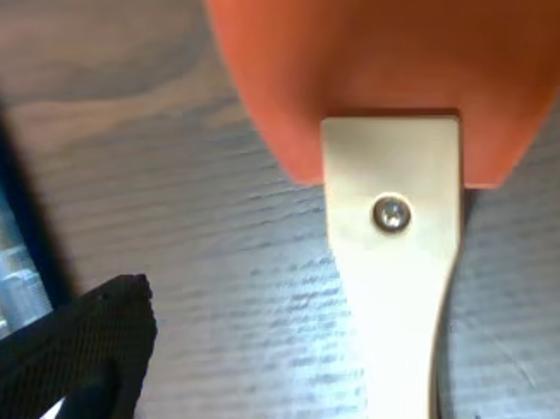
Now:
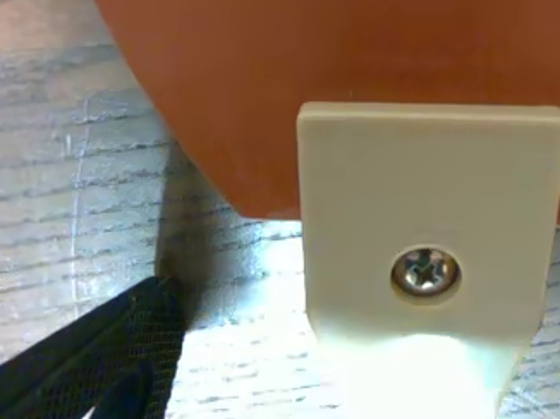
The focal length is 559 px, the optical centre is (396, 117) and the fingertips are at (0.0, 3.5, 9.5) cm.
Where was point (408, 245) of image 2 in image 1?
[381, 194]
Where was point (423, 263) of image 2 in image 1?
[390, 207]
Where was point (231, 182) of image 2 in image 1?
[290, 161]
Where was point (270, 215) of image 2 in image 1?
[310, 179]
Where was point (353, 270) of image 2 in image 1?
[352, 211]
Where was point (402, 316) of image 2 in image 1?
[380, 243]
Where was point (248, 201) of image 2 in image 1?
[298, 171]
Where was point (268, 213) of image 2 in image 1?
[309, 178]
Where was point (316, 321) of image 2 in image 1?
[334, 246]
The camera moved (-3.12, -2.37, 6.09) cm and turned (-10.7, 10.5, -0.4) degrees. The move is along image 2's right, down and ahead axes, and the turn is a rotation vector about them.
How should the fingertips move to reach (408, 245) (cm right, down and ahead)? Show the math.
Match in image 1: (381, 194)
Lens distortion: small
With the camera's turn undone = (381, 194) rotated by (10.7, -10.5, 0.4) degrees = (277, 89)
Shift in y = 89 - 245 = -156 px
Pixels from centre = 89 - 117 = -28 px
Depth = (focal length * move down - pixels from centre * move ahead) / shift = (559 * (-2.37) - (-28) * 6.09) / (-156) = (-1324.83 - (-170.52)) / (-156) = -1154.31 / (-156) = 7.4 cm
Right of the camera = (x - centre x) * depth / focal length = (408 - 396) * 7.4 / 559 = 0.2 cm
Down from the camera = (y - centre y) * depth / focal length = (245 - 117) * 7.4 / 559 = 1.7 cm
Offset = (right, down, depth) - fingertips = (0.2, 1.7, 7.4) - (0.0, 3.5, 9.5) = (0.2, -1.8, -2.1) cm
Between the fingers? no
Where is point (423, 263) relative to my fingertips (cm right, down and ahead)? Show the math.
Match in image 1: (390, 207)
Lens distortion: small
With the camera's turn undone = (390, 207) rotated by (10.7, -10.5, 0.4) degrees = (286, 102)
Shift in y = 102 - 263 = -161 px
Pixels from centre = 102 - 117 = -15 px
Depth = (focal length * move down - pixels from centre * move ahead) / shift = (559 * (-2.37) - (-15) * 6.09) / (-161) = (-1324.83 - (-91.35)) / (-161) = -1233.48 / (-161) = 7.7 cm
Right of the camera = (x - centre x) * depth / focal length = (423 - 396) * 7.7 / 559 = 0.4 cm
Down from the camera = (y - centre y) * depth / focal length = (263 - 117) * 7.7 / 559 = 2.0 cm
Offset = (right, down, depth) - fingertips = (0.4, 2.0, 7.7) - (0.0, 3.5, 9.5) = (0.4, -1.5, -1.8) cm
Between the fingers? no
